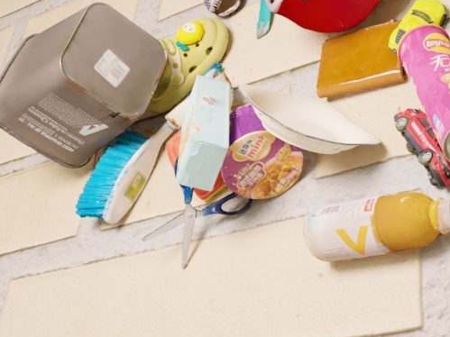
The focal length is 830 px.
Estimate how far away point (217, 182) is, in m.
1.16
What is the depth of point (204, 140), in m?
1.09
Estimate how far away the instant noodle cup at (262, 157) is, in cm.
113.8
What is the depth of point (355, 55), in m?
1.15
